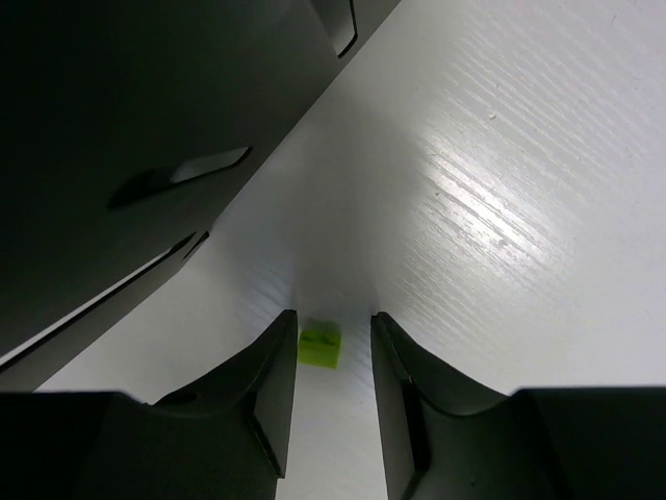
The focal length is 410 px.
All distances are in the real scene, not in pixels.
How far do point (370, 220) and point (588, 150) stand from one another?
0.073 metres

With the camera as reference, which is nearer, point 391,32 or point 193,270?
point 391,32

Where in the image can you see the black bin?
[157, 125]

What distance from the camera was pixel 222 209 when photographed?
0.443ft

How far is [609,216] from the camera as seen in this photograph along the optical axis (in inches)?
5.40

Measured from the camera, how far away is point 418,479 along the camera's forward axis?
7.0 cm

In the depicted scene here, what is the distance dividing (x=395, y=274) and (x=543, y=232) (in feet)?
0.173

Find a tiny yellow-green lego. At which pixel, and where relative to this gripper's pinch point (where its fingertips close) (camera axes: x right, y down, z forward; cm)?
[319, 347], offset (-0.5, 1.3, 0.5)

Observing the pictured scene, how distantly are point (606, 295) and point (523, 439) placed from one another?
0.135 meters

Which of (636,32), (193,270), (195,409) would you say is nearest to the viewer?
(195,409)

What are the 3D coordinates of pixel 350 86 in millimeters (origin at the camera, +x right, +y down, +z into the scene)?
(3, -53, 128)

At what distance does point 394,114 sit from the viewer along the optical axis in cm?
13.0

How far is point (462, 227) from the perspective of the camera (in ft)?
0.463

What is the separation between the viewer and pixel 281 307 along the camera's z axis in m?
0.155

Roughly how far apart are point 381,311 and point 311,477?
9.5 cm

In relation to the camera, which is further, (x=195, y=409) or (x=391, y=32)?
(x=391, y=32)

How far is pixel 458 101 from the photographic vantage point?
0.419 feet

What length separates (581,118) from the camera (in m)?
0.127

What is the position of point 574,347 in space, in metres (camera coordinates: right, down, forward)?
(0.089, 0.035, 0.154)
